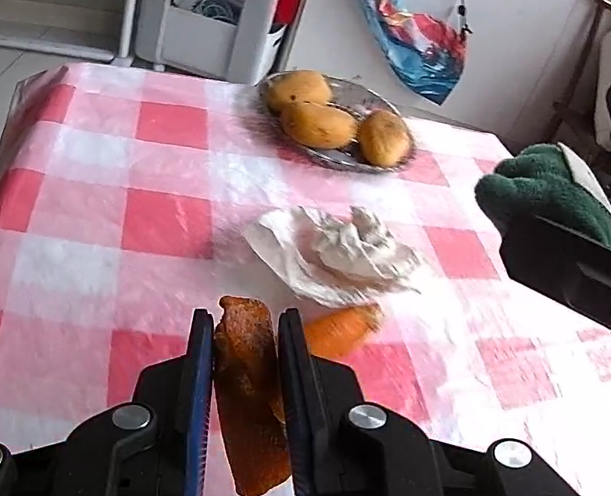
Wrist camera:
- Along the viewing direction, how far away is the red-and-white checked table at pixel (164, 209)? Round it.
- Its depth is about 30 cm.
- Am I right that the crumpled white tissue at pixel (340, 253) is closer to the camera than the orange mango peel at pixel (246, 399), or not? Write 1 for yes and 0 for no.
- 0
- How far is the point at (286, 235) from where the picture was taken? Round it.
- Depth: 29 cm.
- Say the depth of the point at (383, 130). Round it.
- 41 cm, roughly.
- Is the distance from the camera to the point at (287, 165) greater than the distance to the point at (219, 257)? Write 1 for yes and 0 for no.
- 1
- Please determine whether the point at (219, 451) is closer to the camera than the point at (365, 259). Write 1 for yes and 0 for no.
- 1
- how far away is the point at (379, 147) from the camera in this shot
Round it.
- Close to 40 cm.
